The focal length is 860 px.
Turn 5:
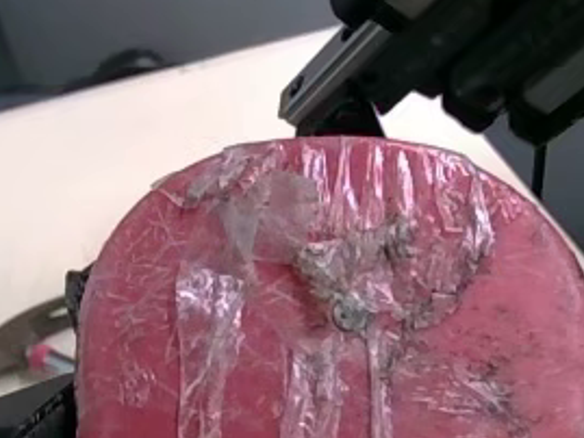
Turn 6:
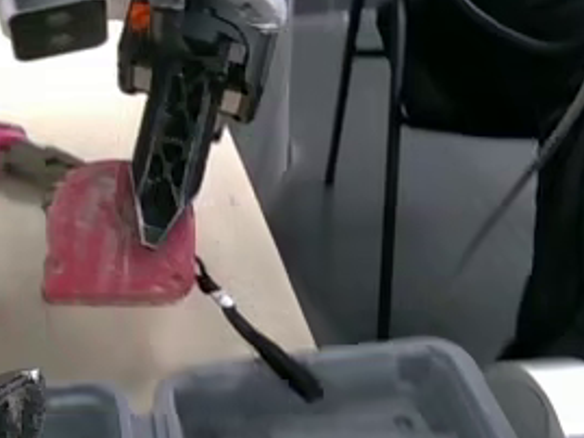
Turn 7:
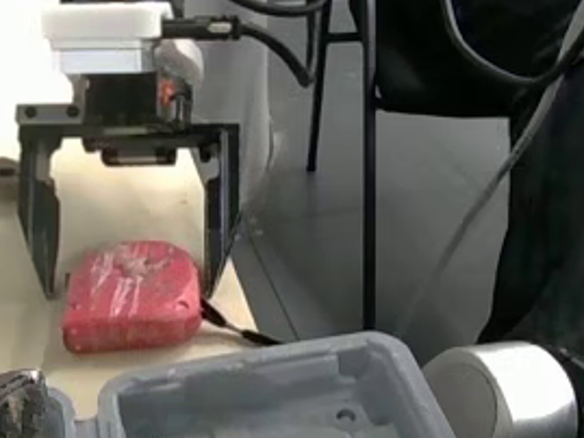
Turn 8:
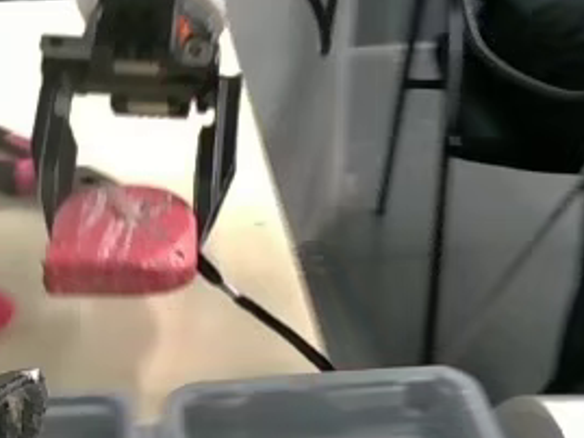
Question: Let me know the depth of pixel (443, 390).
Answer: 305 millimetres

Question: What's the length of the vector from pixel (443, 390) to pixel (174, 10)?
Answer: 179 millimetres

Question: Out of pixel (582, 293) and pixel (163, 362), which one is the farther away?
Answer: Pixel (582, 293)

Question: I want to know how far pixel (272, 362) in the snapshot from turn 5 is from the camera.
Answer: 87 millimetres

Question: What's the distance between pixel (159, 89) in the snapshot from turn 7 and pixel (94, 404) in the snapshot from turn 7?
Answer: 132 millimetres

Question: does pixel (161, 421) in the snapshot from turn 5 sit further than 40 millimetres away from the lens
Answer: Yes

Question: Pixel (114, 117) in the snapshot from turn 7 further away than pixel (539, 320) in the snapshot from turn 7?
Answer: No

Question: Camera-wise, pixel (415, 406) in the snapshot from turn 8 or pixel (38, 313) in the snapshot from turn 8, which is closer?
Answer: Pixel (415, 406) in the snapshot from turn 8

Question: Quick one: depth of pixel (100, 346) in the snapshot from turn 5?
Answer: 89 millimetres

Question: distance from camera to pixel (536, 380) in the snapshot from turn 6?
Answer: 398 millimetres

